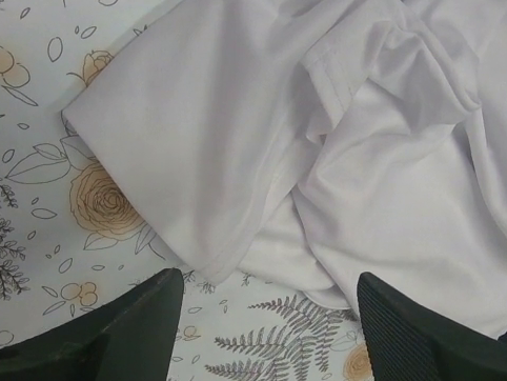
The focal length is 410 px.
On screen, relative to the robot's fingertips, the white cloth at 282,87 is higher.
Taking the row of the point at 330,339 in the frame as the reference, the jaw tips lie above it.
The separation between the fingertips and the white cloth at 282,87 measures 9.3 cm.
